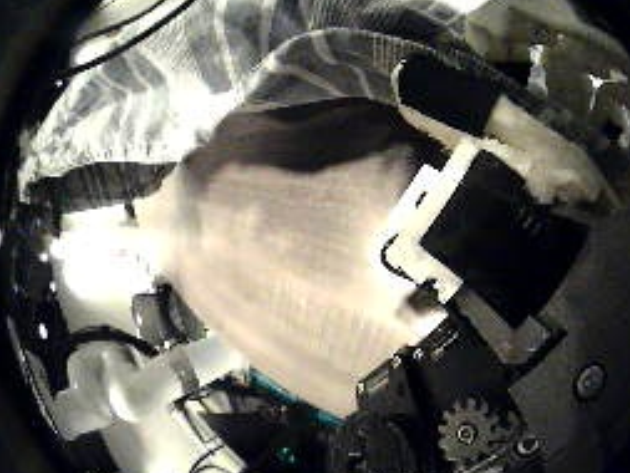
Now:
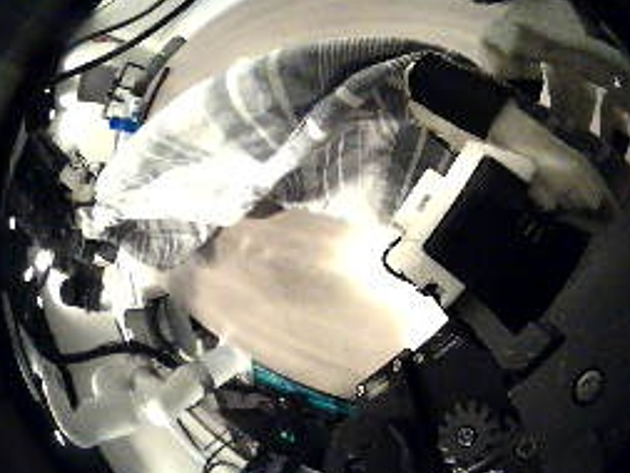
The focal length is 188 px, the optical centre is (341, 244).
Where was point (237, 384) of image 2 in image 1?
[234, 384]
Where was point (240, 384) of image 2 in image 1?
[237, 385]
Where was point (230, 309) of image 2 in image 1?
[212, 285]
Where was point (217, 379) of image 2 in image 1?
[206, 375]
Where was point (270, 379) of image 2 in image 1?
[269, 384]
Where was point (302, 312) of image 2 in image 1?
[304, 285]
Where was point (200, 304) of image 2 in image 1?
[185, 280]
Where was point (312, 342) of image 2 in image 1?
[319, 339]
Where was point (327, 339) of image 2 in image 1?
[345, 336]
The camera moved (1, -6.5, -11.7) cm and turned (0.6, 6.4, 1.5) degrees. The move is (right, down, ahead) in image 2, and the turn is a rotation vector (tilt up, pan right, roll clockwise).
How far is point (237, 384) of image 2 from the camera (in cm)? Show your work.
Match in image 1: (234, 384)
Lens distortion: too large to triangulate
Estimated depth ≈ 44.6 cm
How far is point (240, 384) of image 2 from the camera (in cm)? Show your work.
Match in image 1: (237, 385)
Lens distortion: too large to triangulate
Estimated depth ≈ 45.0 cm
